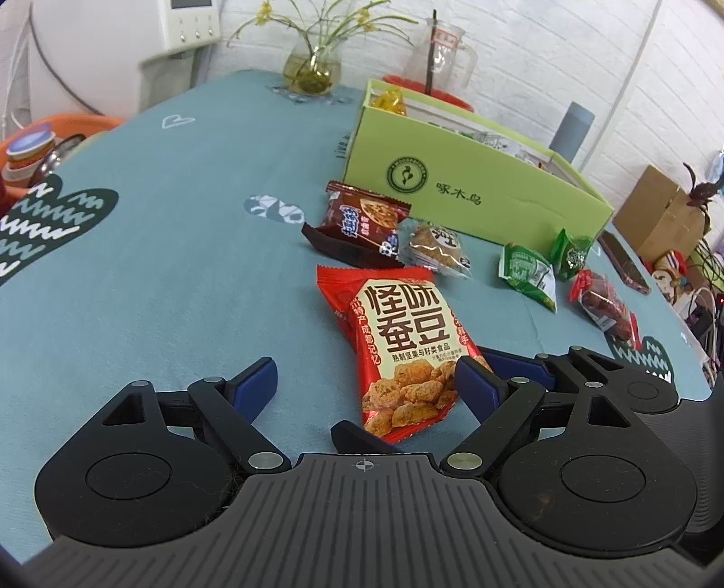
distance camera to the point at (x=205, y=94) - 0.438 m
camera depth of the point at (x=223, y=16) - 0.530 m
range to the point at (x=459, y=405) - 0.183 m
